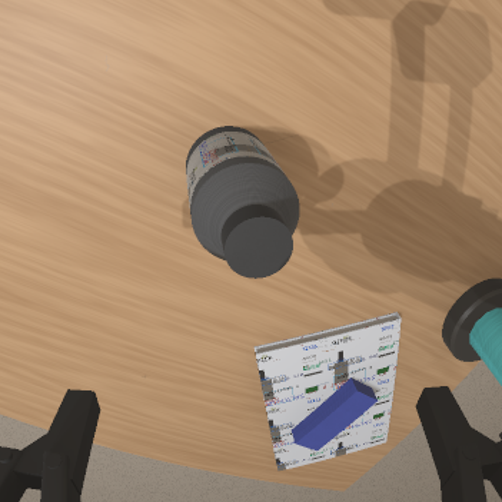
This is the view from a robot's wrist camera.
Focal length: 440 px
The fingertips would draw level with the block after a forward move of 16.0 centimeters.
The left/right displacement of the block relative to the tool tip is 8.5 centimeters to the right.
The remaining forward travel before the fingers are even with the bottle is 9.4 centimeters.
